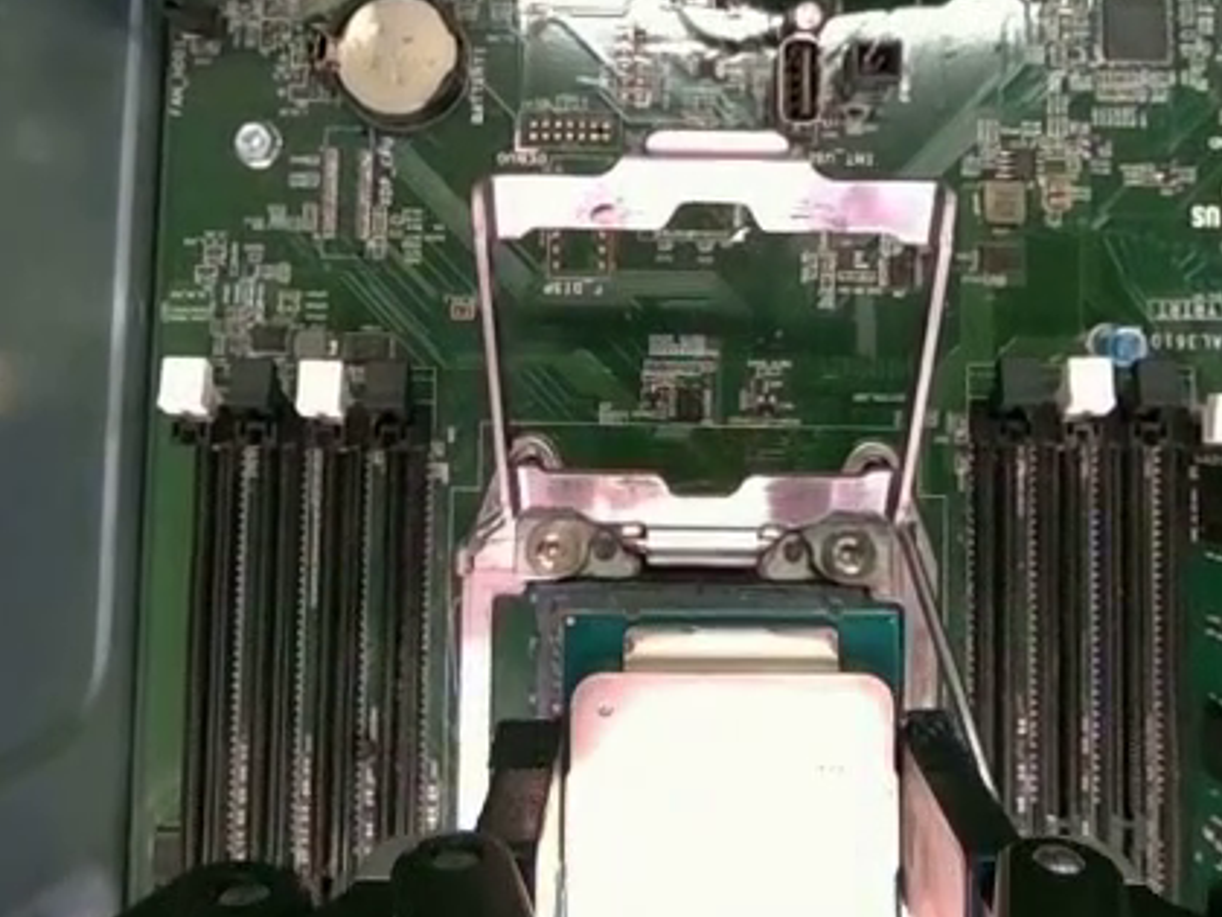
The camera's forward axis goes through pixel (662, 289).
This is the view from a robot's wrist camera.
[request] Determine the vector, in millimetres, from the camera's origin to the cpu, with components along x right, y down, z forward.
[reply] (8, 67, 147)
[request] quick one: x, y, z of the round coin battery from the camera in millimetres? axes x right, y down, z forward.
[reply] (-42, -37, 187)
